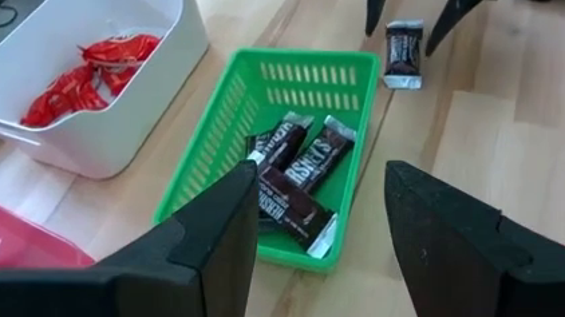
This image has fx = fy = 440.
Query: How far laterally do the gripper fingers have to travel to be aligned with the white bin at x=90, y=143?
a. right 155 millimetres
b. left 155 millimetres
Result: b
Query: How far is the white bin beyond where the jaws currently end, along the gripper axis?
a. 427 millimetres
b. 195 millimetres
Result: b
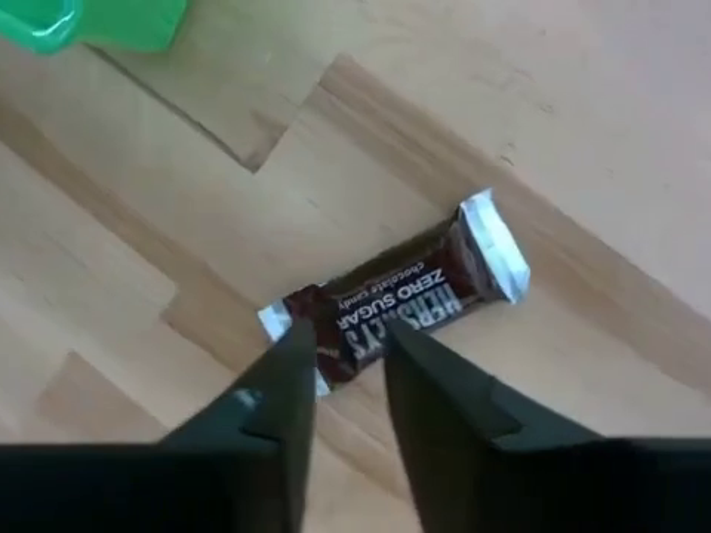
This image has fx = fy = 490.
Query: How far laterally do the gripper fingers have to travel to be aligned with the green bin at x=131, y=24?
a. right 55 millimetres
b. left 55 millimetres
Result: b
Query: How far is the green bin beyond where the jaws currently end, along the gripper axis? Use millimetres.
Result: 33 millimetres
